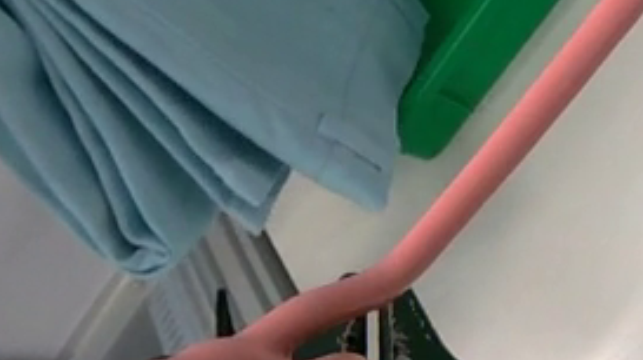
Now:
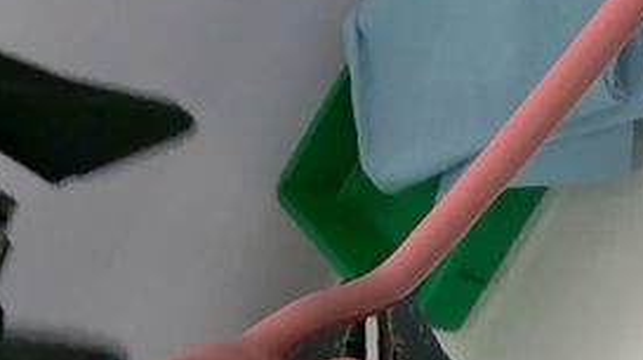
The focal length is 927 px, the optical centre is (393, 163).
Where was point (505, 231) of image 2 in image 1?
[503, 48]
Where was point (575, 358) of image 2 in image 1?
[571, 201]
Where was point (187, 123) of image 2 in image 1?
moved
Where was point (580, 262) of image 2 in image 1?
[589, 90]
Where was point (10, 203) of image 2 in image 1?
moved
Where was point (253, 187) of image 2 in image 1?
out of view
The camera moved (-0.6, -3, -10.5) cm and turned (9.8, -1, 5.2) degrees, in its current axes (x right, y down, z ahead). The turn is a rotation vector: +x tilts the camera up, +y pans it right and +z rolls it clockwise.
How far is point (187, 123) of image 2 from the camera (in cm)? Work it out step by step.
In image 1: it moved, so can't triangulate
Estimated depth ≈ 33.0 cm
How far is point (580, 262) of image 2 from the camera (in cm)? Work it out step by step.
In image 1: (589, 90)
Lens distortion: small
Corrected for the turn = (589, 90) rotated by (-9.8, 1, -5.2) degrees = (606, 230)
Parallax in y = 230 - 262 = -32 px
Pixels from centre = 230 - 163 = 67 px
Depth = (focal length · move down - pixels from centre · move ahead) / parallax = (927 · (-3) - 67 · (-10.5)) / (-32) = (-2781 - (-703.5)) / (-32) = -2077.5 / (-32) = 64.9 cm
